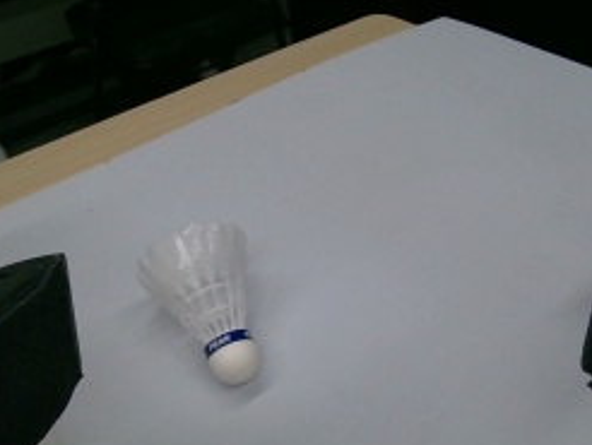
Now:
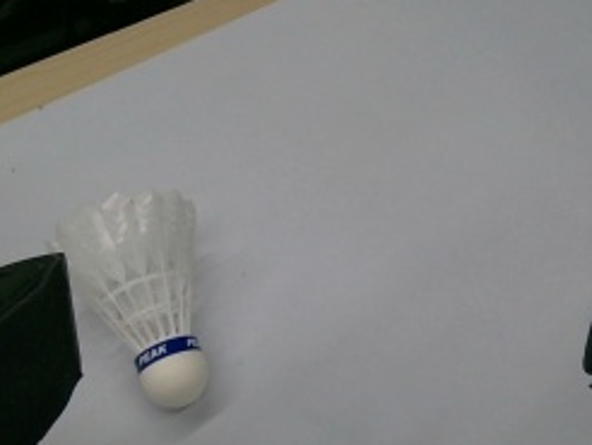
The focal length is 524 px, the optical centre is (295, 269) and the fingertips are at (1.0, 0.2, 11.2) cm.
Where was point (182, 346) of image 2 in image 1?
[241, 336]
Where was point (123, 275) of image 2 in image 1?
[198, 284]
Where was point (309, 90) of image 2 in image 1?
[330, 145]
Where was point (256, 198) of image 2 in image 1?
[291, 229]
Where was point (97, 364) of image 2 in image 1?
[170, 355]
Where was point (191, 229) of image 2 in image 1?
[243, 251]
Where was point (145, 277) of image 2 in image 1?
[213, 285]
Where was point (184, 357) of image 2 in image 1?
[241, 345]
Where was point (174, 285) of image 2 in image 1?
[234, 291]
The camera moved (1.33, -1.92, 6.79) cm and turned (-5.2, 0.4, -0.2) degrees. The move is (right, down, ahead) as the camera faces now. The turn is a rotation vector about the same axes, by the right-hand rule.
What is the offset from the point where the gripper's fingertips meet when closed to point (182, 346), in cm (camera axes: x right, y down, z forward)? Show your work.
Match in image 1: (241, 336)
Lens distortion: small
Corrected for the turn = (241, 336) rotated by (5.2, -0.4, 0.2) degrees = (238, 288)
Shift in y = 288 - 346 = -58 px
Pixels from centre = 288 - 269 = 19 px
Depth = (focal length × move down - pixels from centre × move ahead) / shift = (524 × (-1.92) - 19 × 6.79) / (-58) = (-1006.08 - 129.01) / (-58) = -1135.09 / (-58) = 19.6 cm
Right of the camera = (x - centre x) × depth / focal length = (182 - 295) × 19.6 / 524 = -4.2 cm
Down from the camera = (y - centre y) × depth / focal length = (346 - 269) × 19.6 / 524 = 2.9 cm
Offset = (right, down, depth) - fingertips = (-4.2, 2.9, 19.6) - (1.0, 0.2, 11.2) = (-5.2, 2.7, 8.4) cm
Between the fingers? no
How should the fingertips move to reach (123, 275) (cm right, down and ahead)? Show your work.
Match in image 1: (198, 284)
Lens distortion: small
Corrected for the turn = (198, 284) rotated by (5.2, -0.4, 0.2) degrees = (194, 236)
Shift in x = 194 - 123 = 71 px
Pixels from centre = 194 - 295 = -101 px
Depth = (focal length × move right - pixels from centre × move ahead) / shift = (524 × 1.33 - (-101) × 6.79) / 71 = (696.92 - (-685.79)) / 71 = 1382.71 / 71 = 19.5 cm
Right of the camera = (x - centre x) × depth / focal length = (123 - 295) × 19.5 / 524 = -6.4 cm
Down from the camera = (y - centre y) × depth / focal length = (275 - 269) × 19.5 / 524 = 0.2 cm
Offset = (right, down, depth) - fingertips = (-6.4, 0.2, 19.5) - (1.0, 0.2, 11.2) = (-7.4, 0.0, 8.3) cm
Between the fingers? no
